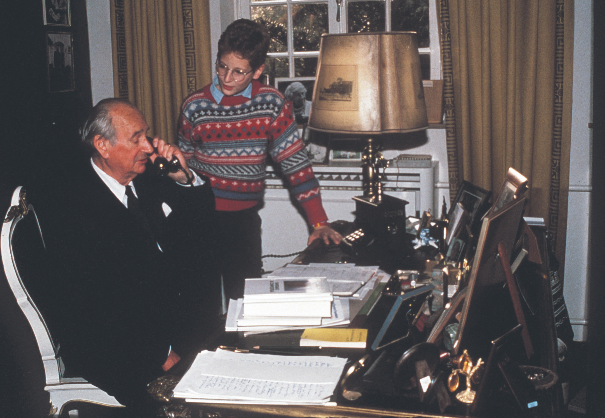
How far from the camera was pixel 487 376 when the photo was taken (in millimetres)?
1010

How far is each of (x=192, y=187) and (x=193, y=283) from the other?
383 mm

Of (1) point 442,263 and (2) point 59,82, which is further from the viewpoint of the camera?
(2) point 59,82

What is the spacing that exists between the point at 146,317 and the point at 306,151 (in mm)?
1793

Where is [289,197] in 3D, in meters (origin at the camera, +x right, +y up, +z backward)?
(-0.08, 0.07, -3.32)

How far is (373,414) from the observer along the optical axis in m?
1.04

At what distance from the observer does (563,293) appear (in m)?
3.13

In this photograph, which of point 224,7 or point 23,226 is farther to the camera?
point 224,7

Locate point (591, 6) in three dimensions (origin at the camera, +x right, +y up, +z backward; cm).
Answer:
(146, 102, -276)

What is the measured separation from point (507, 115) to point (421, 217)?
2.29 ft

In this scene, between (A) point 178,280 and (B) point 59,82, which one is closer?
(A) point 178,280

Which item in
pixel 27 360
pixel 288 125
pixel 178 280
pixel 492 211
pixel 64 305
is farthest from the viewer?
pixel 27 360

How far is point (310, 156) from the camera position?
10.9 ft

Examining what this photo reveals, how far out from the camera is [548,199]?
290 centimetres

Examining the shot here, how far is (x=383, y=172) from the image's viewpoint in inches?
108

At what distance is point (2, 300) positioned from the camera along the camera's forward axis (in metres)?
2.87

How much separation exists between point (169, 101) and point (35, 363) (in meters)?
1.68

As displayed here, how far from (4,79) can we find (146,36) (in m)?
0.85

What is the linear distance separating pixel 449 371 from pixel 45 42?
2984mm

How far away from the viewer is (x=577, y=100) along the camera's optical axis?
2895mm

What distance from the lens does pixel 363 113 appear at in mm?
1948

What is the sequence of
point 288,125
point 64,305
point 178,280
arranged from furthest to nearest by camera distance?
point 288,125
point 178,280
point 64,305

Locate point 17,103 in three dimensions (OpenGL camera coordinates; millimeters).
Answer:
(-1514, 559, -2902)
